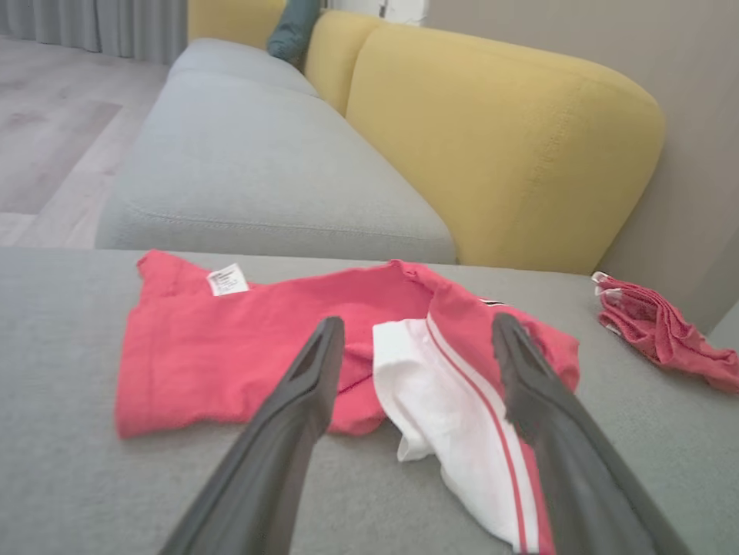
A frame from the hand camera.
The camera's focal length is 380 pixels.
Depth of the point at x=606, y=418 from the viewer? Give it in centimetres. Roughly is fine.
Roughly 30 centimetres.
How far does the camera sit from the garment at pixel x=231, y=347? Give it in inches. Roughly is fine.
Roughly 11 inches.
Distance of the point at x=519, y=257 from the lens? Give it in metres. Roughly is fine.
Roughly 0.70 metres.
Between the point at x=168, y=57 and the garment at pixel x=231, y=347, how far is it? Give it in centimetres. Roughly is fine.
Roughly 371 centimetres.
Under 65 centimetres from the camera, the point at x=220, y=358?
Yep.
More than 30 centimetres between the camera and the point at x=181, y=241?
Yep.
